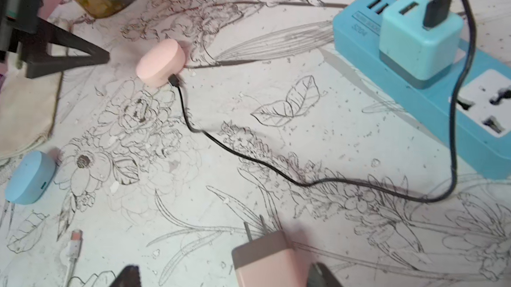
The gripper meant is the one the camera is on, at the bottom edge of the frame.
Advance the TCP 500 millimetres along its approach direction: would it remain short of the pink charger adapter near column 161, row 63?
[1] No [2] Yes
1
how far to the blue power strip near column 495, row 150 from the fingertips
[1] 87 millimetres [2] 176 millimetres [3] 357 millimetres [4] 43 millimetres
2
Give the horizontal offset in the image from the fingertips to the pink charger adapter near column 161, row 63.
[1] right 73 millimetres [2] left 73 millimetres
2
